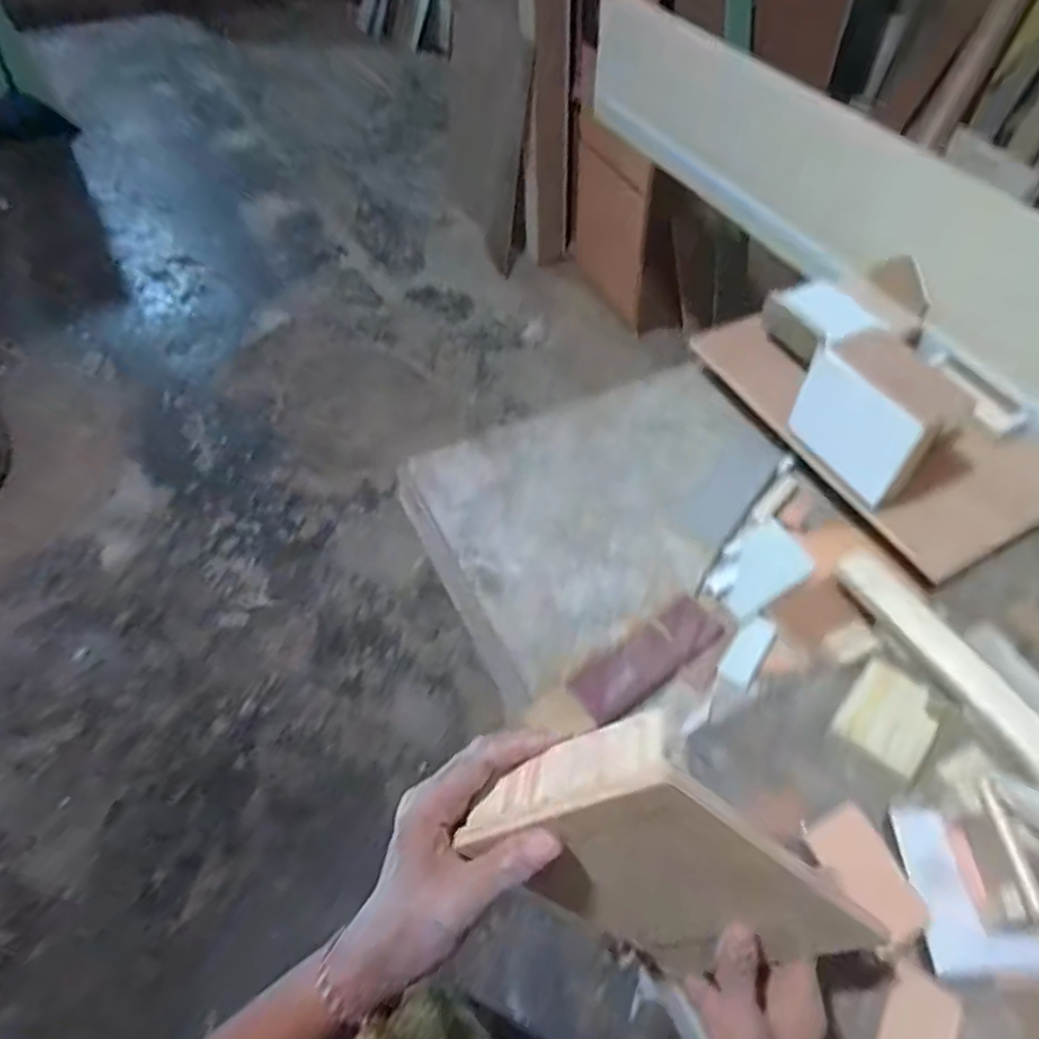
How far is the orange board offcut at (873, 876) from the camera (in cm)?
45.3
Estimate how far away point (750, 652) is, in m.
0.626
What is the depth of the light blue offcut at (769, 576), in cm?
67.9
